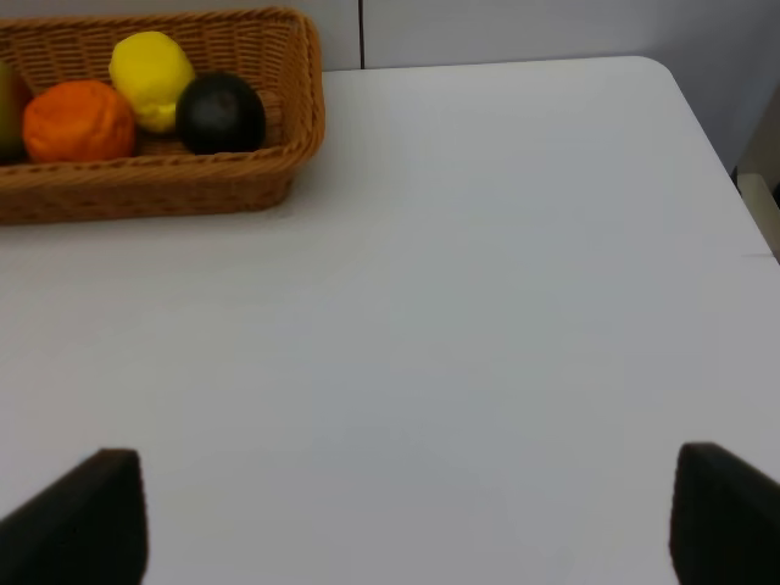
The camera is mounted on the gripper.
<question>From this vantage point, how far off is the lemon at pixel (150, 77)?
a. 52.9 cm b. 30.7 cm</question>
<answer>a</answer>
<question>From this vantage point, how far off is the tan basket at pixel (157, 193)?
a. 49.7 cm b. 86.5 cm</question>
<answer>a</answer>
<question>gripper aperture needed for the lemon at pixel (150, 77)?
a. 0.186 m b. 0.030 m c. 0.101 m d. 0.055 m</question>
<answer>d</answer>
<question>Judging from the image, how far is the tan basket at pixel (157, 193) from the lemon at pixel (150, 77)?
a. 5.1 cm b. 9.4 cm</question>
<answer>b</answer>
